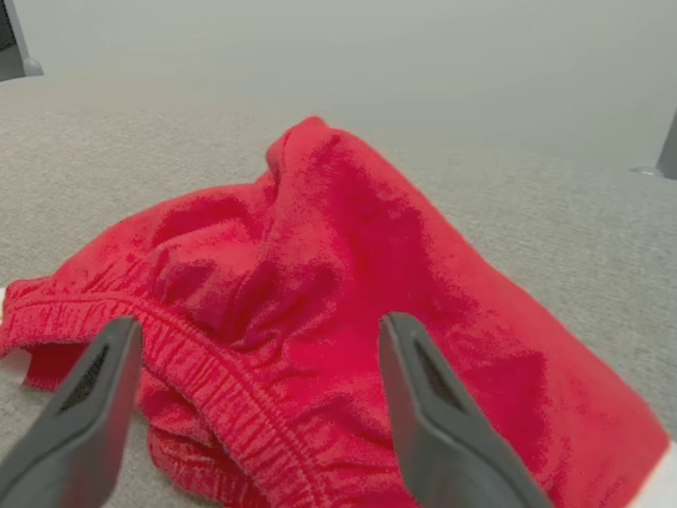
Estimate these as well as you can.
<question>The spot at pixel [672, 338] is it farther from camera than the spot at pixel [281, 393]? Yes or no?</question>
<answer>yes</answer>
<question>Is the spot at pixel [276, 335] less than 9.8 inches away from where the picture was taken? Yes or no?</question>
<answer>yes</answer>
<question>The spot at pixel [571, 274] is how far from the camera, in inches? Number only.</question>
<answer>11.1</answer>
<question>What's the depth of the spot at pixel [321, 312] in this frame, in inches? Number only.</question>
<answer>6.0</answer>
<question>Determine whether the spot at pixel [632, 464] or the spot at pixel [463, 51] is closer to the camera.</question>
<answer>spot at pixel [632, 464]</answer>
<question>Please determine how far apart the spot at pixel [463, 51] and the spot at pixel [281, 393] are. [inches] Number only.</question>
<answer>23.5</answer>
